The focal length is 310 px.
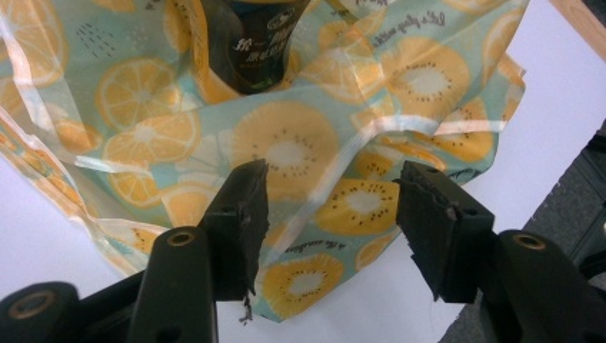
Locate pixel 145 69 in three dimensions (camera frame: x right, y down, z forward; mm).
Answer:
(-90, -59, 178)

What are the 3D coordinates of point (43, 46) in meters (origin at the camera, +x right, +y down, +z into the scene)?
(-0.117, -0.057, 0.140)

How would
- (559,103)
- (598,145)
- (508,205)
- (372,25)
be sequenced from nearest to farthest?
1. (372,25)
2. (508,205)
3. (559,103)
4. (598,145)

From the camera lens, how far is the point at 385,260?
0.21m

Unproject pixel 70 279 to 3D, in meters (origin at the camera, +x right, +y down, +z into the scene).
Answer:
(-0.129, 0.060, 0.171)

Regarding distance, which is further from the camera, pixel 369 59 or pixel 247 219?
pixel 369 59

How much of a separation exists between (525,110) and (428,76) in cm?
17.7

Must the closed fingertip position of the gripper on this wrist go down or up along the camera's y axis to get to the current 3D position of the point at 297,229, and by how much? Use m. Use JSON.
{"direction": "down", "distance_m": 0.020}

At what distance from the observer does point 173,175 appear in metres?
0.12

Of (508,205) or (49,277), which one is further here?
(508,205)

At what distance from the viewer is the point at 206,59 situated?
0.15 m

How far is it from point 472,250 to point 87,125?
0.18 metres

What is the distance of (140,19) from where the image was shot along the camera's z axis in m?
0.16

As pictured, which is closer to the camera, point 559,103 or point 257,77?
point 257,77

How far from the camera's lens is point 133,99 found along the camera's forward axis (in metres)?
0.18

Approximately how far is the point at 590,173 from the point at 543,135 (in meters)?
1.14

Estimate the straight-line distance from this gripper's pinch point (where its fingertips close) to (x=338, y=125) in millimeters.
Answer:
40

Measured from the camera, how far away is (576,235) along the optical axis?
1.02 metres

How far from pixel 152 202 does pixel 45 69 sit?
0.08 meters

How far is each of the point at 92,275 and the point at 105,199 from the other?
5.5cm

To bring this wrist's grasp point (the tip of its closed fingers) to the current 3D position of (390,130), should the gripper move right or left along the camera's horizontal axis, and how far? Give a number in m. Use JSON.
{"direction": "right", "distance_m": 0.032}

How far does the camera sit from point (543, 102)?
272mm

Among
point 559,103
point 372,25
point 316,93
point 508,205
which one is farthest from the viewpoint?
point 559,103

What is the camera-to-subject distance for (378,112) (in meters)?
0.14

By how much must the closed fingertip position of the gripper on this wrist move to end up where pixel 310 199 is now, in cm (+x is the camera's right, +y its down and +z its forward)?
(-0.5, 0.6, 2.5)

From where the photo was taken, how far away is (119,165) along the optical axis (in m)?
0.14

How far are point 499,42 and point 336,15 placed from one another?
0.10 m
